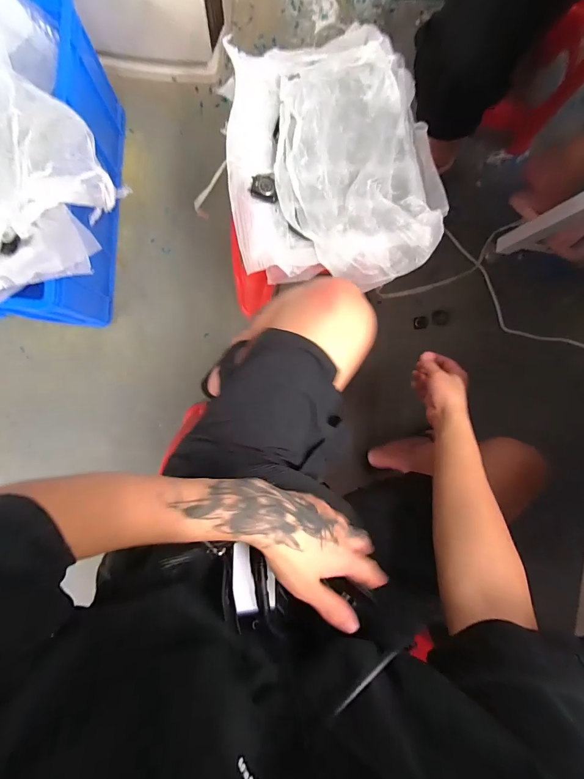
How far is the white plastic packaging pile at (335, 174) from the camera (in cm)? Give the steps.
Edge pixels: (364, 25), (364, 292)
True size ≈ 39.5 cm
Apparent size = 292 - 25 = 267 px
Focal length ≈ 370 px
Depth = focal length * true size / apparent size = 370 * 39.5 / 267 = 54.7 cm
